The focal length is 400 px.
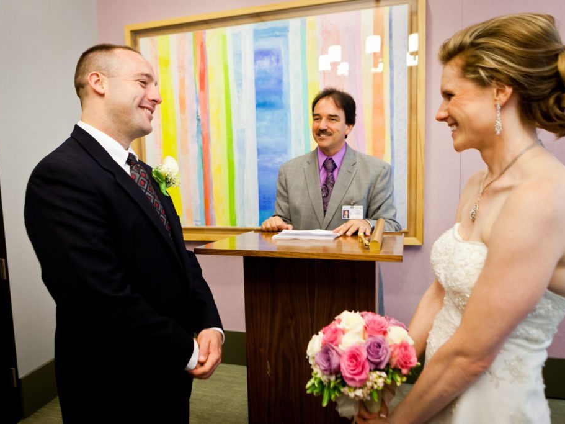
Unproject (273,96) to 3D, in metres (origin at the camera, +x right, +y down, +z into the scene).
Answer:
(-0.08, -1.00, 3.48)

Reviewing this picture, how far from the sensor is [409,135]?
3201 mm

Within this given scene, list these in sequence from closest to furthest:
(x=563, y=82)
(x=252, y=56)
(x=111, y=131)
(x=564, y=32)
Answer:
(x=563, y=82), (x=111, y=131), (x=564, y=32), (x=252, y=56)

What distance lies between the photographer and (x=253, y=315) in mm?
2197

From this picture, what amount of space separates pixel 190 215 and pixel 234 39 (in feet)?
5.36

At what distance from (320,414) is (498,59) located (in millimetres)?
1826

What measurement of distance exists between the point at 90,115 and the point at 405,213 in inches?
95.5

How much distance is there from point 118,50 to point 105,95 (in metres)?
0.25

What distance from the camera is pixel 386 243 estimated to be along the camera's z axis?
2.03 metres

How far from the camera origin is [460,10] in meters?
3.07

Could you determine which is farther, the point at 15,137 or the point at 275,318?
the point at 15,137

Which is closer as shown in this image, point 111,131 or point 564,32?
point 111,131

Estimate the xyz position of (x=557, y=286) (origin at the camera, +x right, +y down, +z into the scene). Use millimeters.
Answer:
(790, 214, 1187)

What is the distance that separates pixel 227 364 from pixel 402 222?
6.77 feet

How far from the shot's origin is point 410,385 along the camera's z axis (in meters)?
3.29

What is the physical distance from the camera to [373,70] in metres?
3.23

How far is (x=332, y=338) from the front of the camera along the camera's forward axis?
1.15 meters

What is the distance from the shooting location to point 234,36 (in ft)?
11.6

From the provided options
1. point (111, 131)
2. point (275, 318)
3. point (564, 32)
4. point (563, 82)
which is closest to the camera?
point (563, 82)

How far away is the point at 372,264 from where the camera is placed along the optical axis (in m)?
2.03

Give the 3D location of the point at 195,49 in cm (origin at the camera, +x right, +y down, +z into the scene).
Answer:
(-78, -147, 362)

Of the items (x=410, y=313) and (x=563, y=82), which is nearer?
(x=563, y=82)

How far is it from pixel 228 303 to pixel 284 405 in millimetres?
1721
